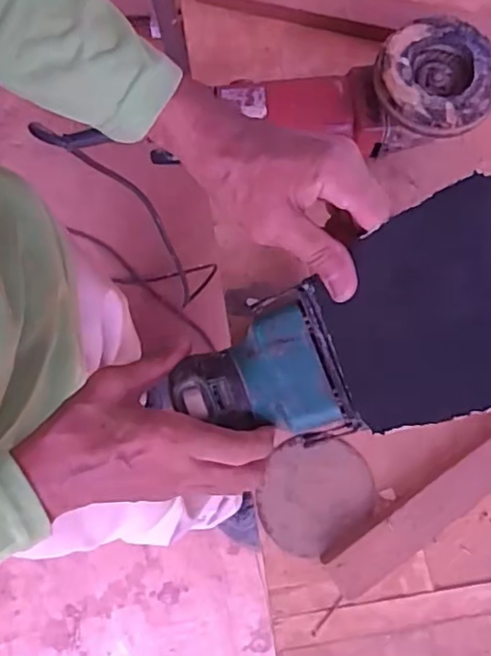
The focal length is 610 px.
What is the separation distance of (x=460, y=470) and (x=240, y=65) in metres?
0.394

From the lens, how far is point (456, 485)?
464mm

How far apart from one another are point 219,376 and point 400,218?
161 mm

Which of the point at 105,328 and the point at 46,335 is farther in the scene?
the point at 105,328

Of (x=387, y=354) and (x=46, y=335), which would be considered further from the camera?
(x=46, y=335)

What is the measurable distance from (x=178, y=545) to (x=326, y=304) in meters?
1.067

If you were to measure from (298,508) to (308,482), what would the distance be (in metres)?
0.021

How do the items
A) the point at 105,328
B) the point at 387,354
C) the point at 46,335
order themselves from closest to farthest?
the point at 387,354 → the point at 46,335 → the point at 105,328

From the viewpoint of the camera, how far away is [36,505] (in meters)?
0.380

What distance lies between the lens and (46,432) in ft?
1.275

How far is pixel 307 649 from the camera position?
466 millimetres

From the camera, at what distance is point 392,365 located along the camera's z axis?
36.1cm

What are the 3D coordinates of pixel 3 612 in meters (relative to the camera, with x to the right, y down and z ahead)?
(-0.503, 0.588, 1.315)

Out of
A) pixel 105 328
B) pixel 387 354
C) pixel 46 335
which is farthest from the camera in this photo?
pixel 105 328

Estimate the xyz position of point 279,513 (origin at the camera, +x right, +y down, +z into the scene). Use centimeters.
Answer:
(2.7, 14.1, 47.8)

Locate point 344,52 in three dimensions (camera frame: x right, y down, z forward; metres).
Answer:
(0.090, -0.252, 0.545)

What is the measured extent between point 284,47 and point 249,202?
27.3 centimetres

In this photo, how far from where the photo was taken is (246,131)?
1.148 feet

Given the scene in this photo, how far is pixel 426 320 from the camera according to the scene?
13.30 inches

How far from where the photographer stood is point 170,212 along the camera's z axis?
147.9 cm

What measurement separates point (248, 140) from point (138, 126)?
0.073m

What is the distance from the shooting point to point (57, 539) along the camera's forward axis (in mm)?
700
